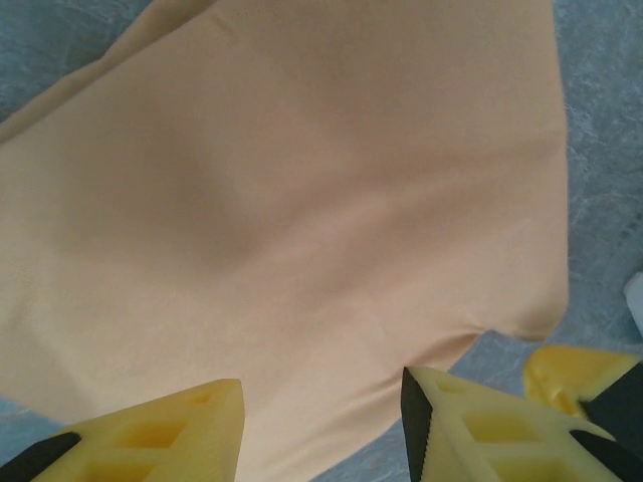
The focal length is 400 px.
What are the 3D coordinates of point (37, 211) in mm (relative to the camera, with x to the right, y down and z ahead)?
(-87, -10, 122)

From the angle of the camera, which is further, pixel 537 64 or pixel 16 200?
pixel 537 64

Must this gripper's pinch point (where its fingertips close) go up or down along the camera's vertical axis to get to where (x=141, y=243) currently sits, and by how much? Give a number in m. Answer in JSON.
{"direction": "up", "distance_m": 0.034}

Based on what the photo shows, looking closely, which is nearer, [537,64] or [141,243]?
[141,243]

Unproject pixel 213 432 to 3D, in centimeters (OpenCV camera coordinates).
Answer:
(-1.9, 3.4, 7.1)

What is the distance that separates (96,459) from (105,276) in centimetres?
9.4

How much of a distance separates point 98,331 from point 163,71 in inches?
3.85

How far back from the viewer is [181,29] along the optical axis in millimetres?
117

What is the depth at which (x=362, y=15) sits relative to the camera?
0.453 feet

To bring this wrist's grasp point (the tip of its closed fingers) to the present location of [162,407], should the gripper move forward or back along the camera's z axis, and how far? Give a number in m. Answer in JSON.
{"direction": "back", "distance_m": 0.019}

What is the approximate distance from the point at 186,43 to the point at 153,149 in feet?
0.112

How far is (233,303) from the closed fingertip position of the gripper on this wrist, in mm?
81

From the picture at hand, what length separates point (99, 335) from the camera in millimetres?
150

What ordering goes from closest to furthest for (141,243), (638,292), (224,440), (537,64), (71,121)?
(224,440) → (71,121) → (141,243) → (537,64) → (638,292)

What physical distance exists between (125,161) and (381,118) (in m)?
0.098

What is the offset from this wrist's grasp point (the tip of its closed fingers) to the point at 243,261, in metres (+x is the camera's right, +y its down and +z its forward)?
(-0.031, -0.027, 0.069)

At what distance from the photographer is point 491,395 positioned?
75 millimetres

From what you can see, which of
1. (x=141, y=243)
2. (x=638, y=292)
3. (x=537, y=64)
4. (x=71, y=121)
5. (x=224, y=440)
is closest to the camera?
(x=224, y=440)

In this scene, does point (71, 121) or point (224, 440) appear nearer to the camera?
point (224, 440)

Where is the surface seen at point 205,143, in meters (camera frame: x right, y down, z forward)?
(-0.038, -0.034, 0.135)

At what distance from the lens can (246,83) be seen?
0.433ft

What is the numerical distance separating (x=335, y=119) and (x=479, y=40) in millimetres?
73

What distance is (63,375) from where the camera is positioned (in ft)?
0.496

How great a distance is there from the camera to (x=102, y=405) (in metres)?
0.163

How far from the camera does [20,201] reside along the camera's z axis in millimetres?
119

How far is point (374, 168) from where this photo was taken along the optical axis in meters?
0.170

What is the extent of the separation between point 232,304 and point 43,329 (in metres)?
0.068
